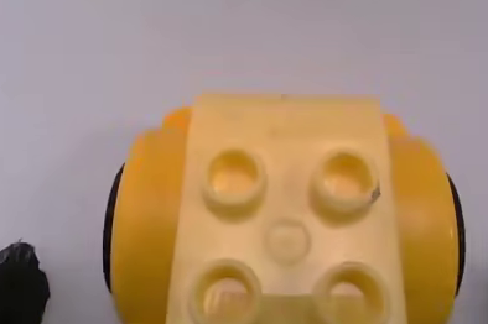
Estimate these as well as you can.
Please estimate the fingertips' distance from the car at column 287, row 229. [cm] 3.2cm
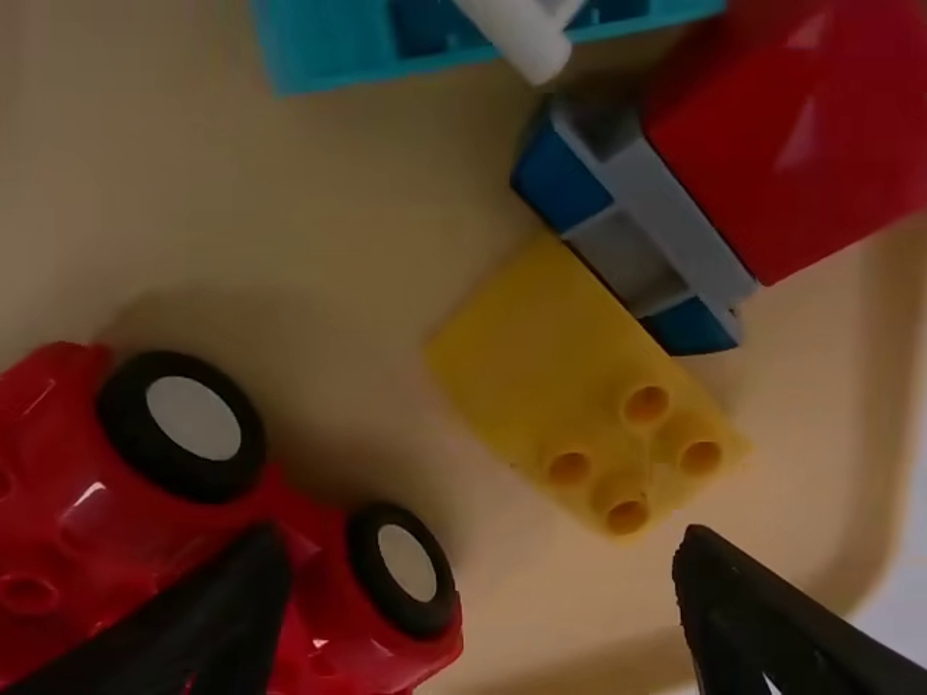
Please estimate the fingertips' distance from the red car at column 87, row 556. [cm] 5.7cm
